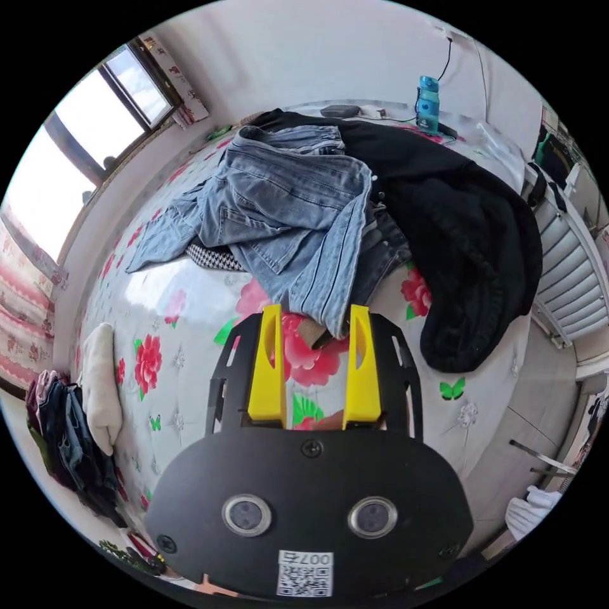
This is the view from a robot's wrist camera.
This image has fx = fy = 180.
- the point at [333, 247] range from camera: 0.246 m.
